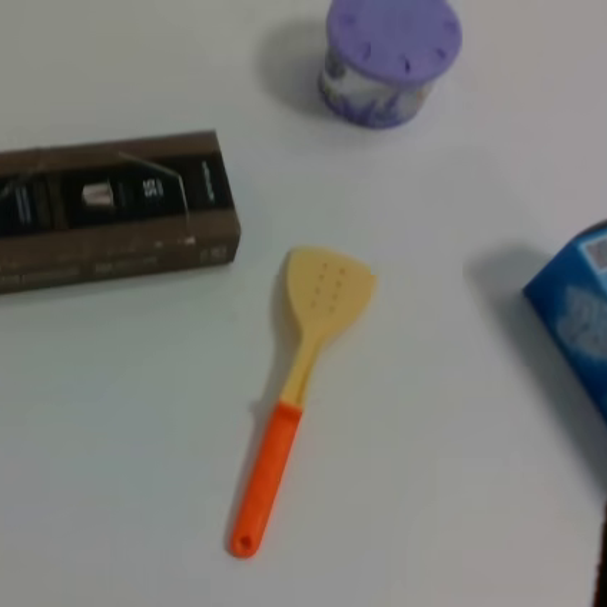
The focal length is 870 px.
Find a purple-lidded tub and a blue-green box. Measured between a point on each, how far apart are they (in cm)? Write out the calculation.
Purple-lidded tub: pixel (388, 56), depth ≈ 48.9 cm
Blue-green box: pixel (603, 337), depth ≈ 44.3 cm
Gap in the image plane ≈ 18.6 cm
Depth gap = 48.9 − 44.3 = 4.6 cm
Total distance = √(gap in the image plane² + depth gap²) = √(18.6² + 4.6²) = 19.2 cm
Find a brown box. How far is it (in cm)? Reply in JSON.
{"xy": [85, 212], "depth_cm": 44.5}
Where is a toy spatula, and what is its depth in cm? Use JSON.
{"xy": [298, 395], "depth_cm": 44.3}
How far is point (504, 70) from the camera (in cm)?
56.2
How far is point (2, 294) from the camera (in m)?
0.458
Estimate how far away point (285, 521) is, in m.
0.425
